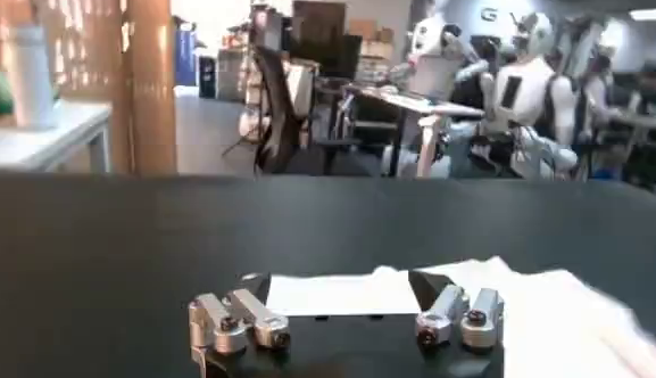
Which one is more in the foreground, the surface at (118, 55) or the surface at (248, 169)? Reply in plain English.
=> It's the surface at (118, 55).
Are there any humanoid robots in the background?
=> Yes, there are white humanoid robots in the background on the right.
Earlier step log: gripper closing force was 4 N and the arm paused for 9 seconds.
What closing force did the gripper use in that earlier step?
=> The gripper used a closing force of 4 N.
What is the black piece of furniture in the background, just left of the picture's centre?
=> An office chair
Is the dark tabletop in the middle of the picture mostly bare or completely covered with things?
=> Mostly bare
